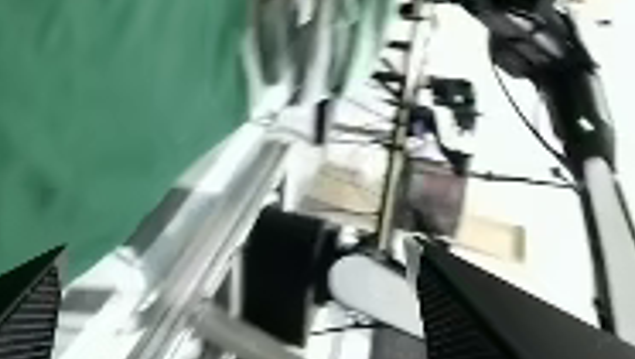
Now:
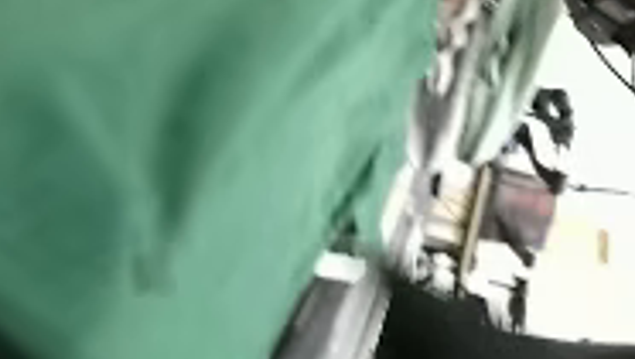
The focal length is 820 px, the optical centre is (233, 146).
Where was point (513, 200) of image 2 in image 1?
[426, 187]
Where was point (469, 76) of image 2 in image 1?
[330, 10]
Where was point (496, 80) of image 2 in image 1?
[355, 12]
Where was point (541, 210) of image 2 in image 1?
[453, 196]
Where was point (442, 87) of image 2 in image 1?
[305, 18]
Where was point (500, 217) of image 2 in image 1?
[413, 204]
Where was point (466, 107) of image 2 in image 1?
[330, 42]
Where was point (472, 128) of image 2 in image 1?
[338, 62]
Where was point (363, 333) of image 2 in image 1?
[226, 239]
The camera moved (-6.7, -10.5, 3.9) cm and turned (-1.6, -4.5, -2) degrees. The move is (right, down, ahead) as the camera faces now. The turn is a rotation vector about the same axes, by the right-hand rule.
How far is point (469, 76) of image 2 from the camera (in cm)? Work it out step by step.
Same point in image 1: (330, 10)
Lens distortion: small
Without the rotation = (330, 10) rotated by (1.6, 4.5, 2) degrees = (402, -11)
Shift in y = -11 - 76 = -87 px
Pixels from centre = -11 - 146 = -157 px
Depth = (focal length × move down - pixels from centre × move ahead) / shift = (820 × (-10.5) - (-157) × 3.9) / (-87) = (-8610 - (-612.3)) / (-87) = -7997.7 / (-87) = 91.9 cm
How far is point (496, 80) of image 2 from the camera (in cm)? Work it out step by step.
Same point in image 1: (355, 12)
Lens distortion: small
Without the rotation = (355, 12) rotated by (1.6, 4.5, 2) degrees = (428, -8)
Shift in y = -8 - 80 = -88 px
Pixels from centre = -8 - 146 = -154 px
Depth = (focal length × move down - pixels from centre × move ahead) / shift = (820 × (-10.5) - (-154) × 3.9) / (-88) = (-8610 - (-600.6)) / (-88) = -8009.4 / (-88) = 91.0 cm
